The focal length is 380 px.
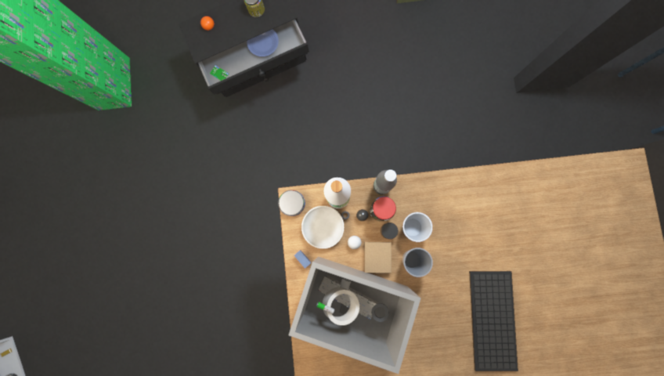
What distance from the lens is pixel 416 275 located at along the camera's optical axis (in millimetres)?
1108

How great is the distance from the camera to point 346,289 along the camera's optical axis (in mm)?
1105

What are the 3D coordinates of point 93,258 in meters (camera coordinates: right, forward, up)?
(-1.392, 2.211, -0.414)

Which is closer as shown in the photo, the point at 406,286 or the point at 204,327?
the point at 406,286

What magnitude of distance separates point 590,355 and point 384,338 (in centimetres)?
63.5

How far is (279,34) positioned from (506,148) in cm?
142.2

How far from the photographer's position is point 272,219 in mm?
2202

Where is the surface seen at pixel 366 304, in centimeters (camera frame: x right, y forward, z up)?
(10.2, 113.7, -34.9)

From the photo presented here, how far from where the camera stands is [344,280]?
3.717 feet

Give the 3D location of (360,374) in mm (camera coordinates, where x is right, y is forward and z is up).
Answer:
(89, 1186, -585)

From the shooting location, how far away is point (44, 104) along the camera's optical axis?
2.332 meters

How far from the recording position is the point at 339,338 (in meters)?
1.075

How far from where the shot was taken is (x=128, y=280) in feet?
7.184

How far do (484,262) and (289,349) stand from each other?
52.56 inches

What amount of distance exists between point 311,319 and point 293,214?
0.332m

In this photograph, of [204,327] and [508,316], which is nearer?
[508,316]

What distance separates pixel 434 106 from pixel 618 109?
106.4 cm

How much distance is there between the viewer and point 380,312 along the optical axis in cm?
120.3

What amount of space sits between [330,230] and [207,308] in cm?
127.8

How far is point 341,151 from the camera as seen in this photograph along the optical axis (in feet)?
7.333

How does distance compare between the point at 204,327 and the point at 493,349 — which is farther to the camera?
the point at 204,327
